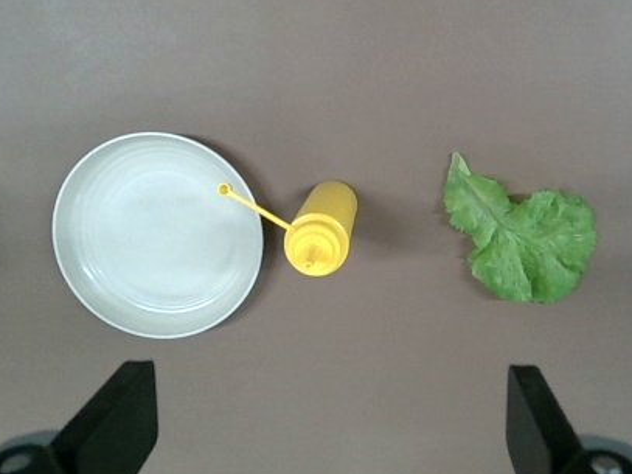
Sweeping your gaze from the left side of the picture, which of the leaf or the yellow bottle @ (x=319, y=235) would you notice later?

The leaf

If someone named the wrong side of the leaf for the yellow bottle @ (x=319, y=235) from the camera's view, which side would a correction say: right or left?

Left

